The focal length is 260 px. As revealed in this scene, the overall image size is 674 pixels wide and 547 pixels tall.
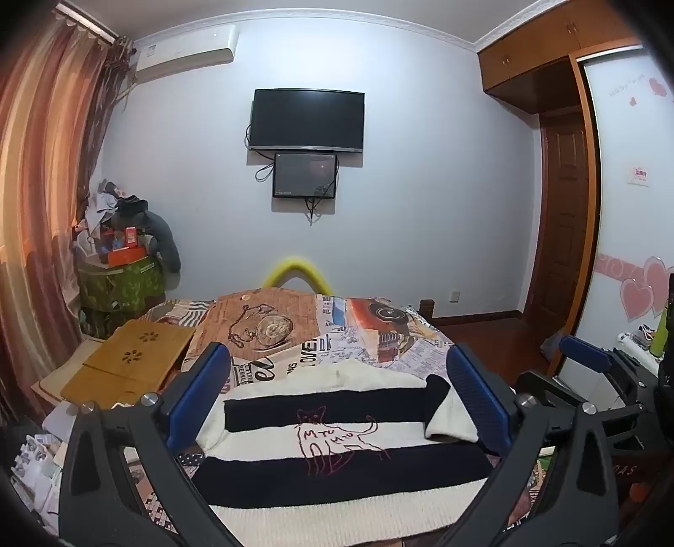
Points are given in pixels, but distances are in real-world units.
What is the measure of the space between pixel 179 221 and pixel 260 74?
118.8cm

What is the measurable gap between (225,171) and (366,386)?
1.591 metres

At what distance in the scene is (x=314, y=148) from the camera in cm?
149.8

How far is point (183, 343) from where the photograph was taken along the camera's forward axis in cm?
75.5

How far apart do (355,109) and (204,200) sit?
117.7 cm

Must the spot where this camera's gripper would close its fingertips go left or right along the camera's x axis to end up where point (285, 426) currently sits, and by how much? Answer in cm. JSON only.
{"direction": "left", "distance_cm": 9.2}

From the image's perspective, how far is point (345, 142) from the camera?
1513 mm

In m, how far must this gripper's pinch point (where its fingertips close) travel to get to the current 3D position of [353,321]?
0.815

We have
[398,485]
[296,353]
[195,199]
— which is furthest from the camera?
[195,199]

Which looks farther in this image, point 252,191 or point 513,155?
point 513,155

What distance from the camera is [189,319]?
0.954 metres

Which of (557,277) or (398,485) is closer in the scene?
(398,485)

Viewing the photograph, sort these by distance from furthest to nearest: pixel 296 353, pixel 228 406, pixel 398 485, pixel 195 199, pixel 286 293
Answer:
pixel 195 199 → pixel 286 293 → pixel 296 353 → pixel 228 406 → pixel 398 485

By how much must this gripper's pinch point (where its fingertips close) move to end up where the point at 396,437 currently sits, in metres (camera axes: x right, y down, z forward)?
(0.096, 0.237, 0.223)

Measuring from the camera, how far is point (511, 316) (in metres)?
2.163

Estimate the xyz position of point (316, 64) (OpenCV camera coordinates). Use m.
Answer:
(-0.147, -1.465, 1.395)

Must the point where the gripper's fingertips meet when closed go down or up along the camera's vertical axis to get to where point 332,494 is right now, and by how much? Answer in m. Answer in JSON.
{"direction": "down", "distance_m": 0.228}

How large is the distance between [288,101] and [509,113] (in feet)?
6.359

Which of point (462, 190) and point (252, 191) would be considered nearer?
point (252, 191)

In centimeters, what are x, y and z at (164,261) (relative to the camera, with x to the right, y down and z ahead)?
(-119.3, -7.0, 150.1)

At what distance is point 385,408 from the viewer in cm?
44.6

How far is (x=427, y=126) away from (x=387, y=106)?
33.3 cm

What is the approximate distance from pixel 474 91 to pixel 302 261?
202.8 cm

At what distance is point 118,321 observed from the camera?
4.068ft

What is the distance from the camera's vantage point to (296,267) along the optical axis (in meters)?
1.734

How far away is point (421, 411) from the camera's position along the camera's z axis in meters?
0.432

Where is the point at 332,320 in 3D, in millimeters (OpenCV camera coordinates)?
(-21, 178, 930)
